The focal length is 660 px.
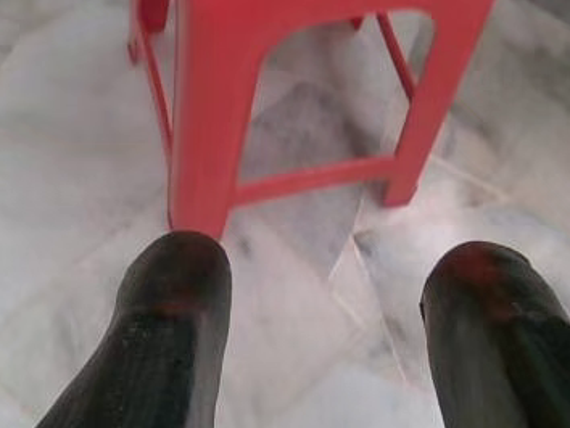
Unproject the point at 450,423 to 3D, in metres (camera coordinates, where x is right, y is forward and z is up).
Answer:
(0.023, 0.090, -0.029)

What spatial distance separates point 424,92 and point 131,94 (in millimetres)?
440

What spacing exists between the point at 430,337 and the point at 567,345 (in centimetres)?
3.2

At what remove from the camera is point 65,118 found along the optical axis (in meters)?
0.900

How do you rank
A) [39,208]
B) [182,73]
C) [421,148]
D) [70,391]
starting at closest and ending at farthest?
[70,391]
[182,73]
[421,148]
[39,208]

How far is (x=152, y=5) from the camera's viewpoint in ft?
2.752

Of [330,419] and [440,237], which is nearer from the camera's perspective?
[330,419]

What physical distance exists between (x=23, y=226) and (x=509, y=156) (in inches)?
26.85

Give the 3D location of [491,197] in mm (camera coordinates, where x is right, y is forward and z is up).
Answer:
(295, 933, 24)

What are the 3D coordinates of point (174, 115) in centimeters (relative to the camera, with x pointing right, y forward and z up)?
(-10.8, 64.7, 9.7)

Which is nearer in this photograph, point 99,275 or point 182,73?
point 182,73

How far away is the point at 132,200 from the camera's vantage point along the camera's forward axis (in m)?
0.866

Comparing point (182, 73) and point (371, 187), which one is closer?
point (182, 73)

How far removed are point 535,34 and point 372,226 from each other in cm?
43.2

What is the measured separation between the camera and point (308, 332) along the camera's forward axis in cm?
82.2

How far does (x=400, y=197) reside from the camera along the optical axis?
0.878 meters

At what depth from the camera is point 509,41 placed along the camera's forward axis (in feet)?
3.379

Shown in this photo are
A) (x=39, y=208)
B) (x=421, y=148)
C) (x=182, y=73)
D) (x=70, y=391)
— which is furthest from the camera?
(x=39, y=208)

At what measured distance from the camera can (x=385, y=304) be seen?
0.850m

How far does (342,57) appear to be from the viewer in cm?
99.0

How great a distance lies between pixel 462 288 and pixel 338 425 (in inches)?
28.80

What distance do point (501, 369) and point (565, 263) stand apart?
914 mm

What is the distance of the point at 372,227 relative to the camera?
0.892 m
